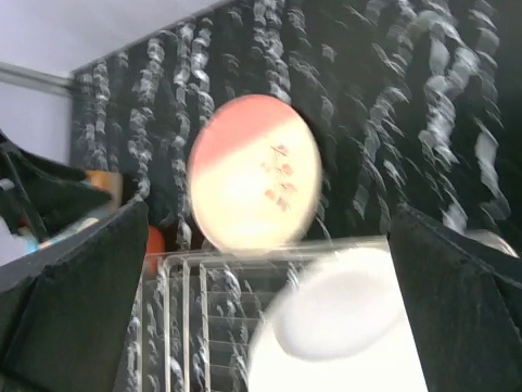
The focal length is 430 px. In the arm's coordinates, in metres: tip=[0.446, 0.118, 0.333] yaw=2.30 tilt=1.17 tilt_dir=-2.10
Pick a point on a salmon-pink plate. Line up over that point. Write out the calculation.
Salmon-pink plate: at (254, 167)
Going straight down, the gripper lands at: (466, 230)
Gap right in the image ≈ -0.246 m
Gap up in the image ≈ 0.085 m
Image right, in the arm's axes = (cos(yaw), sin(yaw)) = (cos(2.30), sin(2.30)) = (-0.666, 0.746)
Image up, in the arm's axes = (-sin(yaw), cos(yaw)) = (-0.746, -0.666)
Move = gap right · image right + gap up · image up = -0.246 · (-0.666, 0.746) + 0.085 · (-0.746, -0.666) = (0.100, -0.240) m
New position = tip + move = (0.446, 0.118) + (0.100, -0.240) = (0.546, -0.122) m
Distance to move = √(0.100² + (-0.240)²) = 0.260 m
Lined up before moving (within 0.02 m)? 0.260 ≥ 0.02, so no
